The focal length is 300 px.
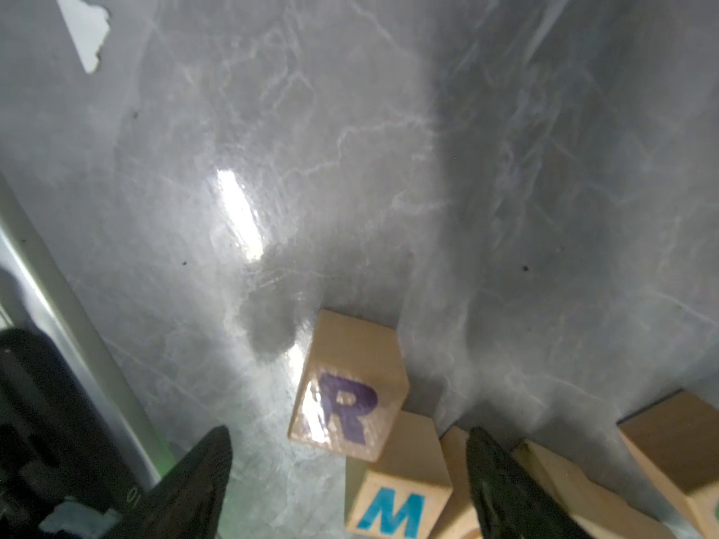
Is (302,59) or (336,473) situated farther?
(336,473)

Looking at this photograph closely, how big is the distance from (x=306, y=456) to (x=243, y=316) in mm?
65

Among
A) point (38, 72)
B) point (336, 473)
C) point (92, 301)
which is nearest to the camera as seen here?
point (38, 72)

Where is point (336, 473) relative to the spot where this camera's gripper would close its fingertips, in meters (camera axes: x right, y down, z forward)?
(-0.008, 0.033, 0.037)

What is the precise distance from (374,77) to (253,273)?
6.9 cm

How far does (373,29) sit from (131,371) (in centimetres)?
13.9

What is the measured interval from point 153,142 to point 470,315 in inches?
4.60

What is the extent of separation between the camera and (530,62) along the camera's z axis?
0.086 metres

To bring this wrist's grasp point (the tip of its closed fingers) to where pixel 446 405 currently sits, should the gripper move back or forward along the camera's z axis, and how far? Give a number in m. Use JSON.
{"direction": "forward", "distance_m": 0.027}

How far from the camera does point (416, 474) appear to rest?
0.099 m

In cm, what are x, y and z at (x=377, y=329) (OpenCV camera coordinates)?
(0.6, 2.0, 10.7)

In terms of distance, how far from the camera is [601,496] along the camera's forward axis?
0.124 m

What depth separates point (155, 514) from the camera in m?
0.061

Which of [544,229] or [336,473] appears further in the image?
[336,473]

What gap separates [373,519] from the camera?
0.100 m

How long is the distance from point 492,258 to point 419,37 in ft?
0.218

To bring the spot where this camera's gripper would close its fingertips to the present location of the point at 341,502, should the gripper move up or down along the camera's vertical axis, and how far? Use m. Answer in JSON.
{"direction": "down", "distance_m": 0.049}

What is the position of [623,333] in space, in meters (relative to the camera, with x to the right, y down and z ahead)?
(0.097, 0.022, 0.112)

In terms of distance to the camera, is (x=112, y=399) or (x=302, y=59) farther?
(x=112, y=399)

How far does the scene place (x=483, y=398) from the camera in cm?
12.0

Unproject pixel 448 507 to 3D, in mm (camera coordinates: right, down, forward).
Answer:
(31, 77, 104)

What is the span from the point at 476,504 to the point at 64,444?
147mm

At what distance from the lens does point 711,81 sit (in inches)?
3.48

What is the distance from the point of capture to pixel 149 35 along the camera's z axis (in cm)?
8.3

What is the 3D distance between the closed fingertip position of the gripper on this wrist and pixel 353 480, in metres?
0.021

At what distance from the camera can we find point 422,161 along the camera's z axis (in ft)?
0.308

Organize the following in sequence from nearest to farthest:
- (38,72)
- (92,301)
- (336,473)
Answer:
(38,72), (92,301), (336,473)
